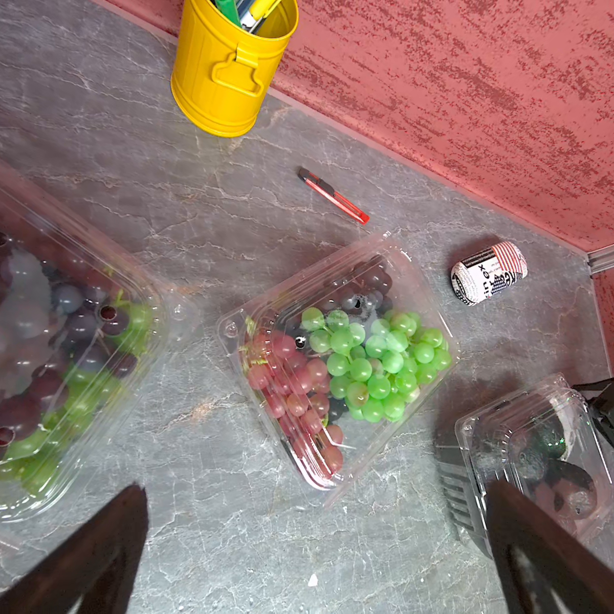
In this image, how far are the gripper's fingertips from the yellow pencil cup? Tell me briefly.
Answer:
My estimate: 313mm.
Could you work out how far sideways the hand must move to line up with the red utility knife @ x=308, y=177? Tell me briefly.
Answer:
Approximately 10mm left.
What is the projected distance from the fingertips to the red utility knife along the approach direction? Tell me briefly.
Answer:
About 355mm, forward only.
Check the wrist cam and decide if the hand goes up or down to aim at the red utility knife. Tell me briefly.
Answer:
Camera frame says up.
